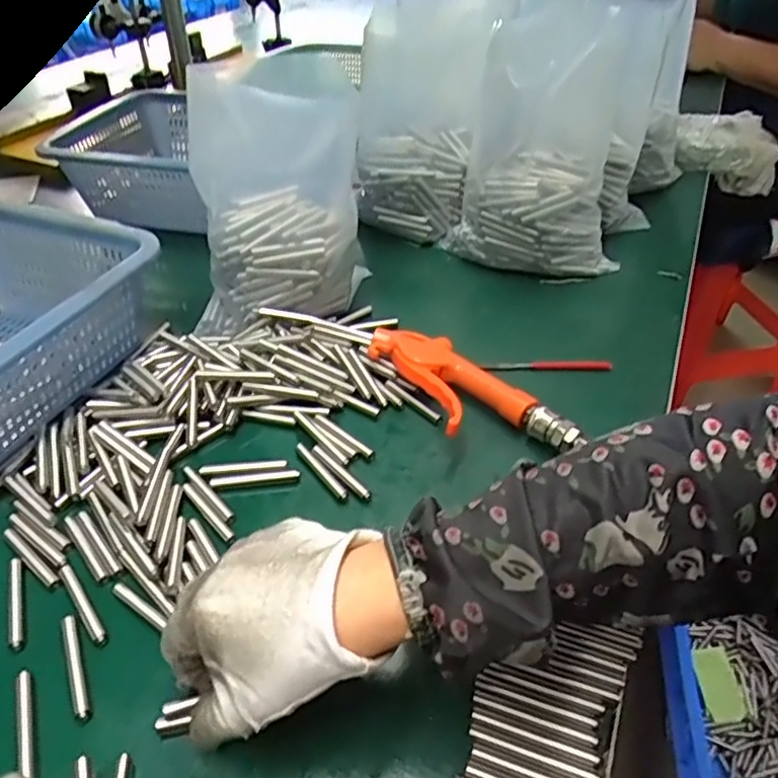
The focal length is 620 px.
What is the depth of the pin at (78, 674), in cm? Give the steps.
Endpoints: (67, 616), (83, 721)
Real size ≈ 5.5 cm
Size in the image = √((83 - 67)² + (721 - 616)²) = 106 px
Distance from the camera = focal length × real size / size in the image = 620 × 5.5 / 106 = 32.2 cm
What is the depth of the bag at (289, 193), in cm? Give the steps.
Endpoints: (274, 54), (287, 310)
Real size ≈ 20.6 cm
Size in the image = √((287 - 274)² + (310 - 54)²) = 256 px
Distance from the camera = focal length × real size / size in the image = 620 × 20.6 / 256 = 49.9 cm
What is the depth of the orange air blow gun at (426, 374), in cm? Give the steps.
Endpoints: (258, 310), (584, 441)
Real size ≈ 26.4 cm
Size in the image = √((584 - 258)² + (441 - 310)²) = 351 px
Distance from the camera = focal length × real size / size in the image = 620 × 26.4 / 351 = 46.6 cm
